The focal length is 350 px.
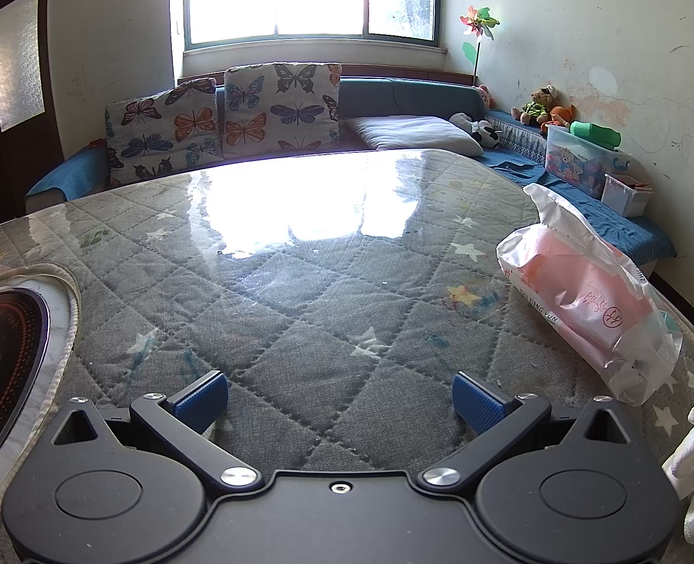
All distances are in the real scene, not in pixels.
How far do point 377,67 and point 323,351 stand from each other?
249.9 centimetres

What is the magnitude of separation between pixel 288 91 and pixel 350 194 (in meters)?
1.479

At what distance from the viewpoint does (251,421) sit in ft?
0.447

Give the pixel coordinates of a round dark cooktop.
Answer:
[1, 355]

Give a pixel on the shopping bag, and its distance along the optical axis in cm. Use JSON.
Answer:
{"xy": [591, 299], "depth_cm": 15.7}

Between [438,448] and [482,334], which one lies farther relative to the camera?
[482,334]

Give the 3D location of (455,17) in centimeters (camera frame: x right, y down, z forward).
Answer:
(89.2, -217.3, 213.8)

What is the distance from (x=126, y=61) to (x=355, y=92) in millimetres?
1330

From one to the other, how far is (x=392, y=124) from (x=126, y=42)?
1.570 m

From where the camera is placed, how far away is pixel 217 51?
196.9 centimetres

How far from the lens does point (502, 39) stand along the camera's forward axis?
1786mm

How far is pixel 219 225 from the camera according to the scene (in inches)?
11.32

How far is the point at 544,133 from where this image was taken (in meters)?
1.621

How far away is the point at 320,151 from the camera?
1.663 metres

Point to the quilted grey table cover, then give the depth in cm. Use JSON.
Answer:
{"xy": [295, 307], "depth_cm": 19.9}

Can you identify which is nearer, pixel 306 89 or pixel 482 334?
pixel 482 334

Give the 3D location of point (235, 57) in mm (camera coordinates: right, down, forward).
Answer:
(-795, -1626, 2035)

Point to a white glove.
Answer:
(693, 465)

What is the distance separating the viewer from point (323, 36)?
7.321 feet

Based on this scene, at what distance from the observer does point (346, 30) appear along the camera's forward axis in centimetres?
227.6
